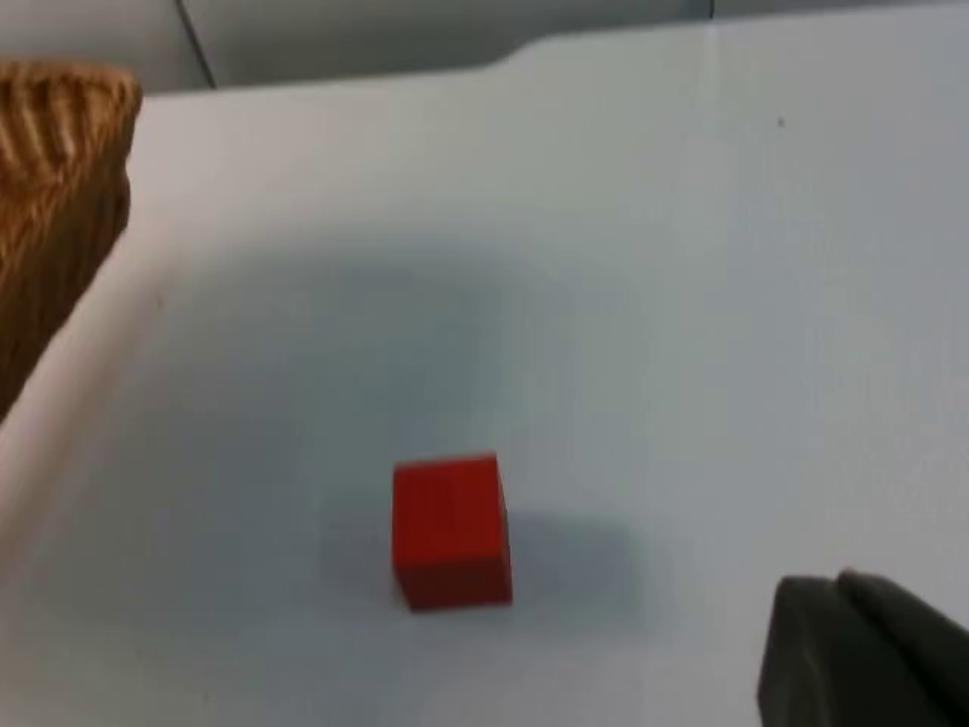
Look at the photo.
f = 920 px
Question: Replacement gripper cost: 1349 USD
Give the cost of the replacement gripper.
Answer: 1349 USD

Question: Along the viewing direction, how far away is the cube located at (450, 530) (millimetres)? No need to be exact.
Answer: ~403 millimeters

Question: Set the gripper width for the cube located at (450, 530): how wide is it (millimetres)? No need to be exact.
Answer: ~51 millimeters

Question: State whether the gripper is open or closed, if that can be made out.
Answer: I can't tell, because only a dark part that may belong to the gripper shows at the bottom right corner.

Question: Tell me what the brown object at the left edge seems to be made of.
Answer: It seems to be made of woven wicker or a similar fibre.

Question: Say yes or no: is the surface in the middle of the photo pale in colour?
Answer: Yes, the surface is a pale whitish grey.

